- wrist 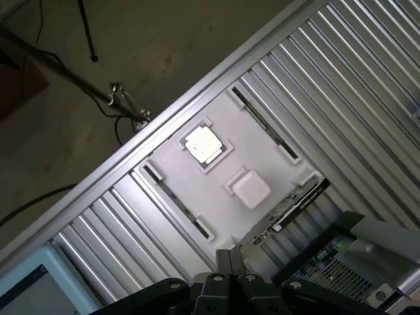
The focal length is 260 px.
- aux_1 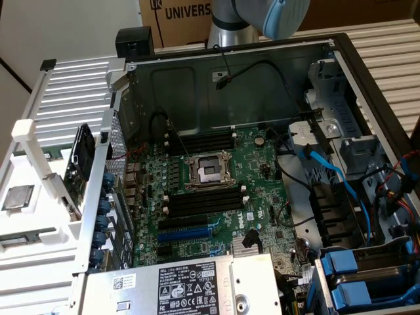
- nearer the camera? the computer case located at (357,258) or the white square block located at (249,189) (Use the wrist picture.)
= white square block
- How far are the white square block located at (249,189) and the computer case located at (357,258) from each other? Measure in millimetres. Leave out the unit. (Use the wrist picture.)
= 172
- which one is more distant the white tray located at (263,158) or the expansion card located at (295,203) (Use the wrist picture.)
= white tray
